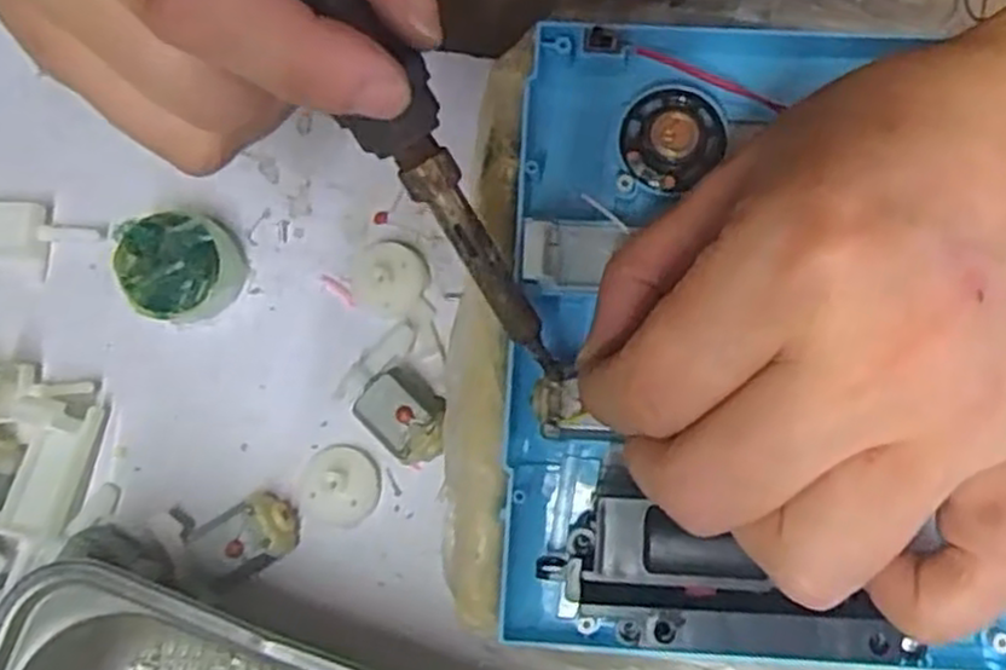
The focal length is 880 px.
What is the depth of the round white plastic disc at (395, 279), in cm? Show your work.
Edge pixels: (350, 279), (430, 279)
Real size ≈ 2.5 cm
Apparent size = 430 − 350 = 80 px
Distance = focal length × real size ÷ apparent size = 880 × 2.5 ÷ 80 = 27.5 cm
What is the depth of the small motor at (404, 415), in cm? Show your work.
Edge pixels: (370, 379), (441, 452)
Real size ≈ 3.0 cm
Apparent size = √((441 − 370)² + (452 − 379)²) = 102 px
Distance = focal length × real size ÷ apparent size = 880 × 3.0 ÷ 102 = 25.9 cm
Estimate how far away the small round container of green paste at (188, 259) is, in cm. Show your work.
Edge pixels: (112, 266), (248, 266)
Real size ≈ 4.2 cm
Apparent size = 248 − 112 = 136 px
Distance = focal length × real size ÷ apparent size = 880 × 4.2 ÷ 136 = 27.2 cm
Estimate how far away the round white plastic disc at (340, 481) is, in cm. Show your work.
Edge pixels: (340, 444), (340, 528)
Real size ≈ 2.5 cm
Apparent size = 528 − 444 = 84 px
Distance = focal length × real size ÷ apparent size = 880 × 2.5 ÷ 84 = 26.2 cm
